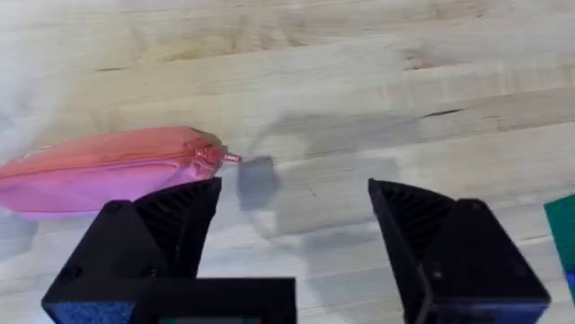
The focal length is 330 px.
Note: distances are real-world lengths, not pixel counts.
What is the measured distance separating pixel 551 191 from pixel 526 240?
0.07 meters

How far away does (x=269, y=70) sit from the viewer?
400 mm

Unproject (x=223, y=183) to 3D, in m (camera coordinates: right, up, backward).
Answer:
(-0.083, -0.031, -0.398)

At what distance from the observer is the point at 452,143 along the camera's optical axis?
412 millimetres

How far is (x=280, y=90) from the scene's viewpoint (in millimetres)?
401

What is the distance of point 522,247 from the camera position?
0.42 meters

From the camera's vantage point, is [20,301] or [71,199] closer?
[71,199]

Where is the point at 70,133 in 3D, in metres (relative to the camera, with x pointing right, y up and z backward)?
(-0.261, 0.028, -0.387)

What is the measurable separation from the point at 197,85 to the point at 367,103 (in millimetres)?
209

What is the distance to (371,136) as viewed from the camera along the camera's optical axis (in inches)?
16.01

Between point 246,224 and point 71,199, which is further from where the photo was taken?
point 246,224

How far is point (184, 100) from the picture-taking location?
1.295 feet

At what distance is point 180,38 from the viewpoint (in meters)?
0.39

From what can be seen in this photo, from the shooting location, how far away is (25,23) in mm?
385

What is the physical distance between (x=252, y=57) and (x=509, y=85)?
32.4 cm

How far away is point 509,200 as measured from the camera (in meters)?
0.42

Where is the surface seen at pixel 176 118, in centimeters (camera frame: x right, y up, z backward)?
(-13.8, 4.7, -39.4)

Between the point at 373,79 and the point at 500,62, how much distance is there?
16.5 centimetres

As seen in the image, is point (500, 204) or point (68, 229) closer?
point (68, 229)

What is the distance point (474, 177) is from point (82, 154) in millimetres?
441

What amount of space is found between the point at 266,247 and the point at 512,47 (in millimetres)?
398
